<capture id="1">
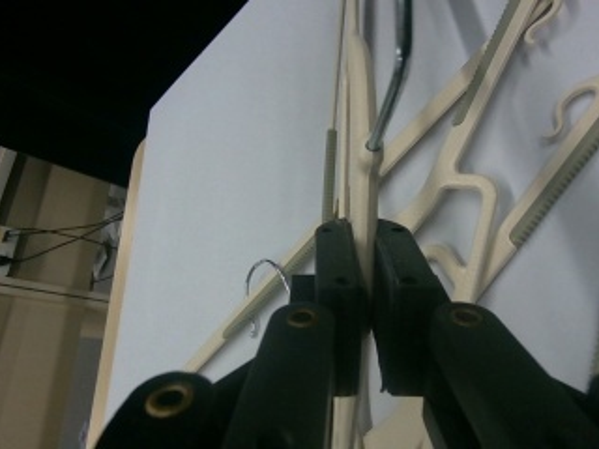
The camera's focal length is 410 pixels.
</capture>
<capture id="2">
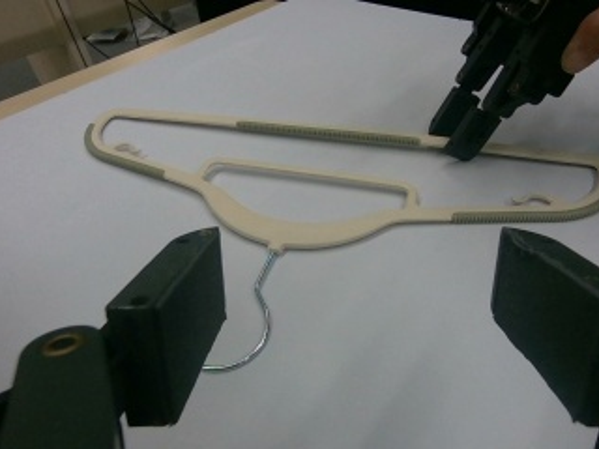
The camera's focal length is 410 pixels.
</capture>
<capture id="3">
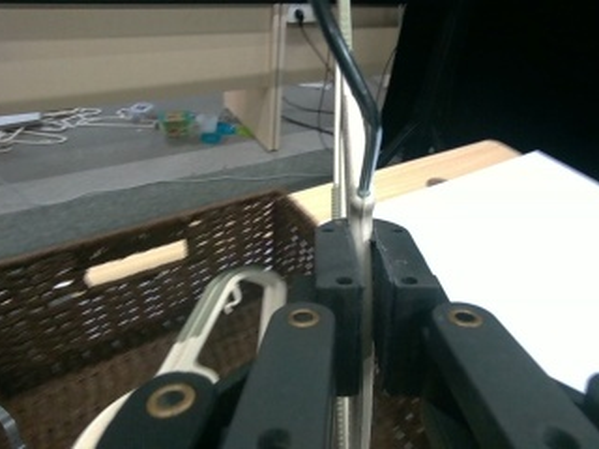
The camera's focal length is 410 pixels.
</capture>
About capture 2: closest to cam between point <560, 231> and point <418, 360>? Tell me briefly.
Point <418, 360> is in front.
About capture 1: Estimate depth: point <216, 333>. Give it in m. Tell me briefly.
0.284m.
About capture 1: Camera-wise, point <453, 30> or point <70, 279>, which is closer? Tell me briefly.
Closer: point <453, 30>
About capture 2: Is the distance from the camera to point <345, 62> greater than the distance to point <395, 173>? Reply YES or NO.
YES
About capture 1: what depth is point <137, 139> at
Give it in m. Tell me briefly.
1.351m, roughly.
